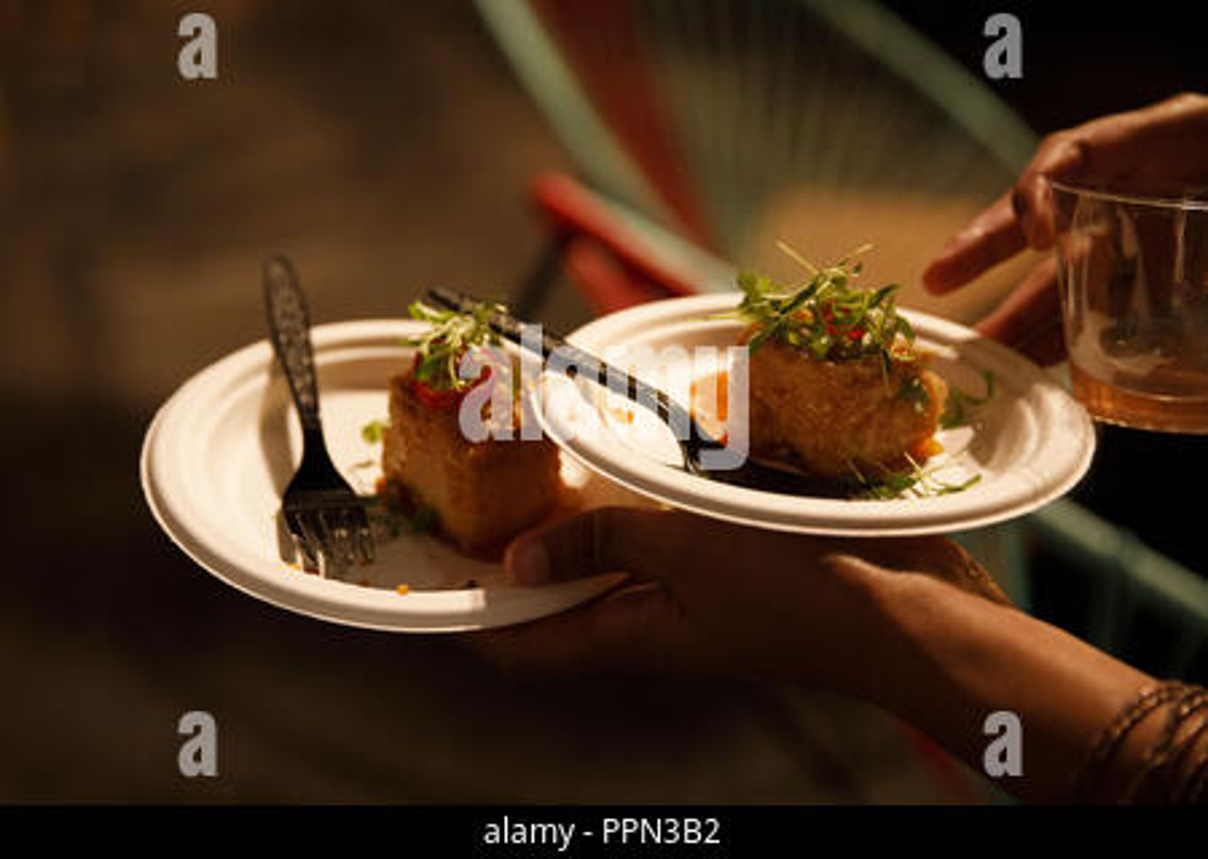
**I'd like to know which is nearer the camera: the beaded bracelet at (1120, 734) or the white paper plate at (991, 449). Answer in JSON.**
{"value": "beaded bracelet"}

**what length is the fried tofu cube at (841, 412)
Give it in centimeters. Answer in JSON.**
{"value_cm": 6.4}

